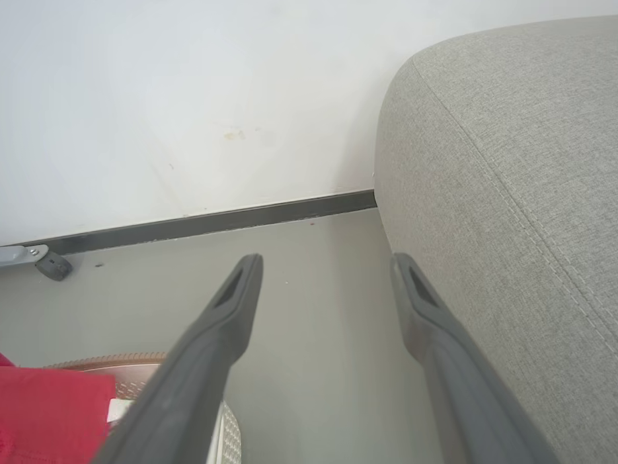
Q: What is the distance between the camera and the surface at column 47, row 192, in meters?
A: Close to 0.657 m.
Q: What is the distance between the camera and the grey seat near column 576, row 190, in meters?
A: Close to 0.186 m.
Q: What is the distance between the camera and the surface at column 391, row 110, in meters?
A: Close to 0.438 m.
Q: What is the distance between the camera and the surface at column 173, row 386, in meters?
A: Close to 0.065 m.
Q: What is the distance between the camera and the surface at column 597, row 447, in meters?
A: Close to 0.131 m.
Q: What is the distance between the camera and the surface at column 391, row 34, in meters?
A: Close to 0.475 m.
